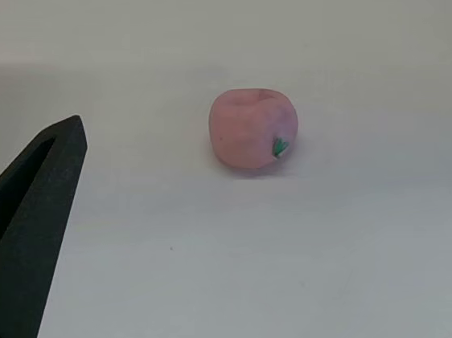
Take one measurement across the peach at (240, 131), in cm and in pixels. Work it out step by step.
Real span ≈ 6.4 cm
Edges: (209, 131), (297, 131)
Apparent span = 297 - 209 = 88 px
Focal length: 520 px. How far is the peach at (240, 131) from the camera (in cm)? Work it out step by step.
Depth = focal length · real span / apparent span = 520 · 6.4 / 88 = 37.8 cm
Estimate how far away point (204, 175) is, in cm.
38.8
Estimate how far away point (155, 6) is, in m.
0.566
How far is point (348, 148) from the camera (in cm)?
40.4
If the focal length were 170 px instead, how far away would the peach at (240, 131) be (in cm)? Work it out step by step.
Depth = focal length · real span / apparent span = 170 · 6.4 / 88 = 12.4 cm
